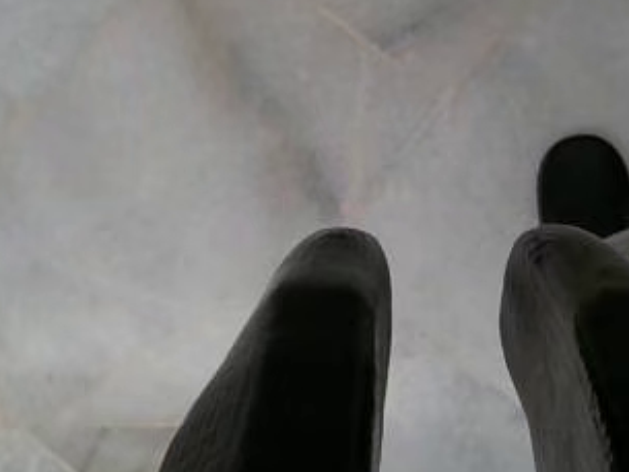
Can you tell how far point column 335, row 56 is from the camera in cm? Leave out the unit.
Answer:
67.4
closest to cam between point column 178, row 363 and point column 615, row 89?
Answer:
point column 615, row 89
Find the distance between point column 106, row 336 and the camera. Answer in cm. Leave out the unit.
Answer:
76.6
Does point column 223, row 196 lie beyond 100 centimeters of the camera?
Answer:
no
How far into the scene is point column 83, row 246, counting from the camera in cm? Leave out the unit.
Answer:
76.0
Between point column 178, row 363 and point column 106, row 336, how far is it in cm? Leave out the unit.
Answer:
7.2
